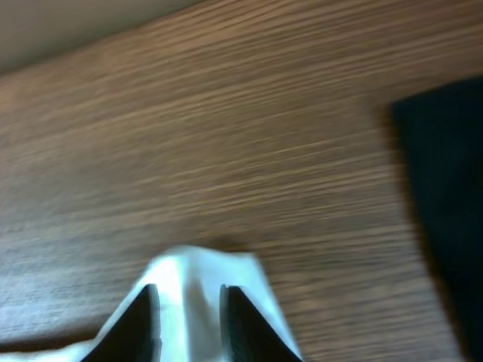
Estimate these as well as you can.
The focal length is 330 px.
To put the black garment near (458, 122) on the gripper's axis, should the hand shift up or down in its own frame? Up.
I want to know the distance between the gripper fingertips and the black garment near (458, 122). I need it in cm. About 12.5 cm.
